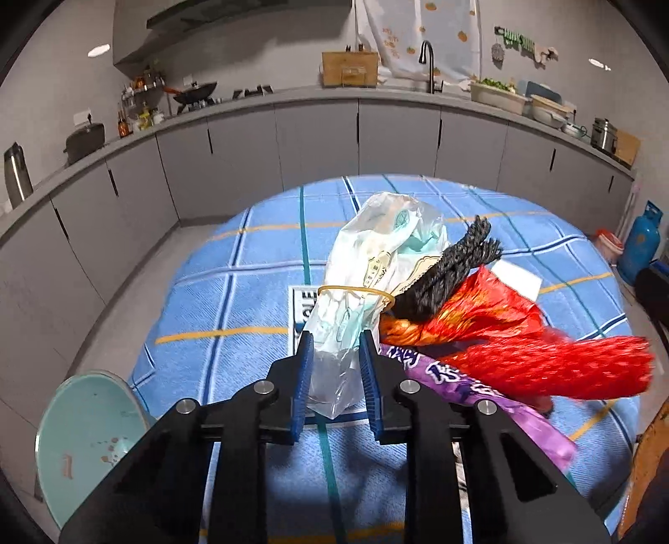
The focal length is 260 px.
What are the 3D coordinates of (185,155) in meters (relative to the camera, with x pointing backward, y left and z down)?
(-1.256, 0.910, -0.731)

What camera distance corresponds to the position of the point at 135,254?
1.16 metres

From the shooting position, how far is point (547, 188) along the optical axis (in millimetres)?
1199

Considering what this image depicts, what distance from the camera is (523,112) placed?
3.496 ft

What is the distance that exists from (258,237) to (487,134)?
1.41 meters

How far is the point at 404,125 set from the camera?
44.12 inches

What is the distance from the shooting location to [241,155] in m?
1.27

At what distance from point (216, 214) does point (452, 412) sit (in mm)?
1737

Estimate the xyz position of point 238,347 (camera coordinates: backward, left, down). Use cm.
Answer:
(-18.5, 7.5, 5.6)

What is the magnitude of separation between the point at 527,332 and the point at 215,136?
155.5 cm

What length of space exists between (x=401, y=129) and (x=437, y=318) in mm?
1275

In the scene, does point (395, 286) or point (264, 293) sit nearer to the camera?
point (395, 286)

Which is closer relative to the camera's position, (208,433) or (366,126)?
(208,433)

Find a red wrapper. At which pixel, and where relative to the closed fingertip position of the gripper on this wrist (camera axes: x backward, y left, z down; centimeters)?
(480, 309), offset (-2.0, -9.6, -1.2)

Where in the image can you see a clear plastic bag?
(376, 250)

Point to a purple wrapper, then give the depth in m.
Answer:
(480, 384), 0.108 m

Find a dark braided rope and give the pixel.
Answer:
[452,268]

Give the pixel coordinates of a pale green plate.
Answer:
(84, 435)

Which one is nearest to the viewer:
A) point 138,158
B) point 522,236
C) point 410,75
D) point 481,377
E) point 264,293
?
point 481,377

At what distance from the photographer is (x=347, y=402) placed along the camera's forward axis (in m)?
0.12

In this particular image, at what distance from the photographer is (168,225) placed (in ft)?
4.78

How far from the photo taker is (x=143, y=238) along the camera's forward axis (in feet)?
4.00
